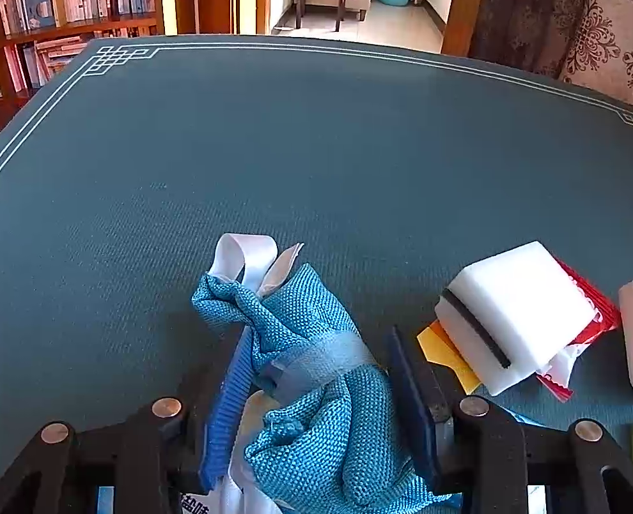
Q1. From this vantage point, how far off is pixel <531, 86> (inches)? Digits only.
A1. 14.5

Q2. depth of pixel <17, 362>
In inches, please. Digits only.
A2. 6.2

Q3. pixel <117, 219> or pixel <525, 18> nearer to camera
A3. pixel <117, 219>

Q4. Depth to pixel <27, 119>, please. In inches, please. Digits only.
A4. 11.2

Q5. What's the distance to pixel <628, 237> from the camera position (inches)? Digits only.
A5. 9.2

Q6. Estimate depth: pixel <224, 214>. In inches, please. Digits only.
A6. 8.9

